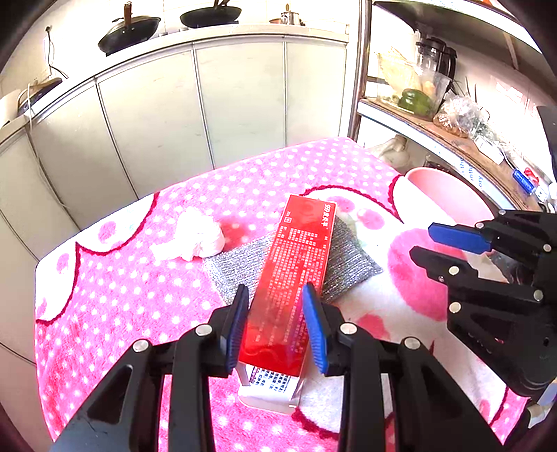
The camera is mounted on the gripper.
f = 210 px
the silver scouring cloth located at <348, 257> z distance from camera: 174 mm
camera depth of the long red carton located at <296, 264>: 141 mm
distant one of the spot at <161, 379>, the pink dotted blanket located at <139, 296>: the pink dotted blanket located at <139, 296>
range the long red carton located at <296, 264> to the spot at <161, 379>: 106 mm
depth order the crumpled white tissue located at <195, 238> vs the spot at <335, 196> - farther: the spot at <335, 196>
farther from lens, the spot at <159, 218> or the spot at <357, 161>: the spot at <357, 161>
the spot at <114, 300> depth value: 149 mm
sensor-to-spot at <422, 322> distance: 136 mm
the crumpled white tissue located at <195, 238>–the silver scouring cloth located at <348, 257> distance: 129 mm
